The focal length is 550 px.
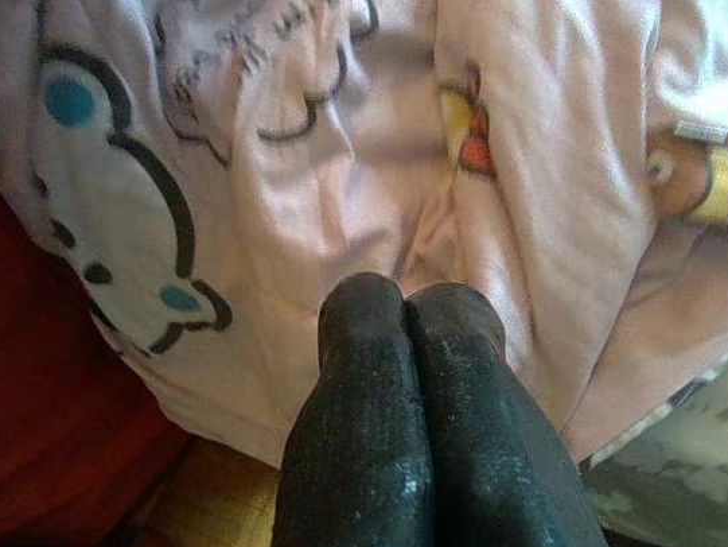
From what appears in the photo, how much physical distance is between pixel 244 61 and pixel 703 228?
226 millimetres

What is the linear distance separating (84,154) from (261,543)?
517mm

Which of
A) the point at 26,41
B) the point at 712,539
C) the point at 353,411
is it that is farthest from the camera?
the point at 712,539

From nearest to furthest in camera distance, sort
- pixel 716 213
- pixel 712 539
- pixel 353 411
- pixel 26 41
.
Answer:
pixel 353 411 < pixel 716 213 < pixel 26 41 < pixel 712 539

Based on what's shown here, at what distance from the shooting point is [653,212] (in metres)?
0.237

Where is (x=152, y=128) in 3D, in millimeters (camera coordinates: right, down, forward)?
(-114, -78, 290)

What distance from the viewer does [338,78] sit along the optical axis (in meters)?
0.262

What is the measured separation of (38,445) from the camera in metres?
0.453

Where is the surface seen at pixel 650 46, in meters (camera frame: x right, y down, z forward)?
(0.126, -0.100, 0.238)

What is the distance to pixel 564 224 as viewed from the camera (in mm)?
239

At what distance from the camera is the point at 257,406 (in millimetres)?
385

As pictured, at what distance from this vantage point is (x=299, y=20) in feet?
0.868

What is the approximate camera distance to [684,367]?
243 millimetres

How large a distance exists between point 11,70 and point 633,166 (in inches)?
12.23

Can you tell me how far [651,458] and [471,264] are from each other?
161 millimetres

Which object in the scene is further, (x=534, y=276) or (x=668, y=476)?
(x=668, y=476)

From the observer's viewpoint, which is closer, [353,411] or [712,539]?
[353,411]

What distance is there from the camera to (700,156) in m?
0.229

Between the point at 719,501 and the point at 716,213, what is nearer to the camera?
the point at 716,213

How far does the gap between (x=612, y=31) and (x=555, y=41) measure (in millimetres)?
26

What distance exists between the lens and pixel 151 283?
340 millimetres

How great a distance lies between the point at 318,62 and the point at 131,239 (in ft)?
0.508

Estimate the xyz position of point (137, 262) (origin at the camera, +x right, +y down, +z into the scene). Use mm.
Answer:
(-139, -7, 332)
